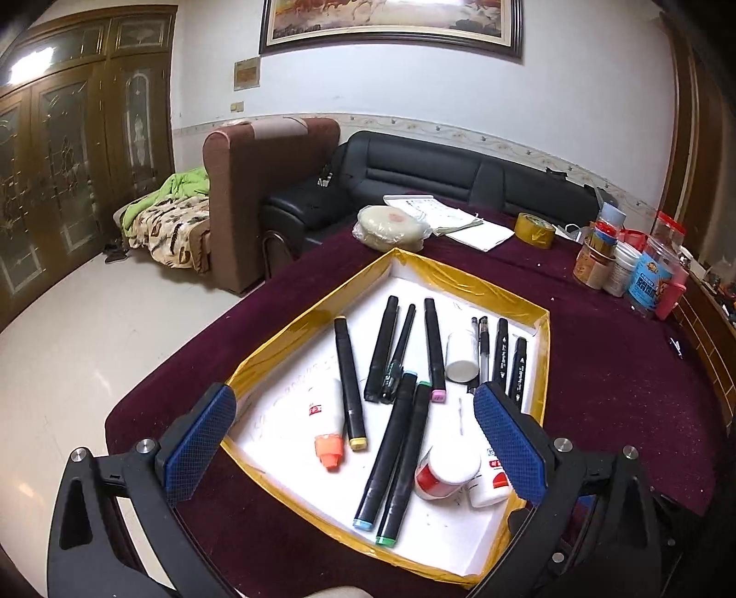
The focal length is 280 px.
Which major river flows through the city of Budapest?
The Danube flows through Budapest.
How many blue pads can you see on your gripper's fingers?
There are two blue pads.
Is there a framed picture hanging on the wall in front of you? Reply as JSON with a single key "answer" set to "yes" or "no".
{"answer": "yes"}
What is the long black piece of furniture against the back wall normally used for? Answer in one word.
Sitting
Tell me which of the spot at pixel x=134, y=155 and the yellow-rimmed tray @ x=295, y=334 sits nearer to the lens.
yellow-rimmed tray @ x=295, y=334
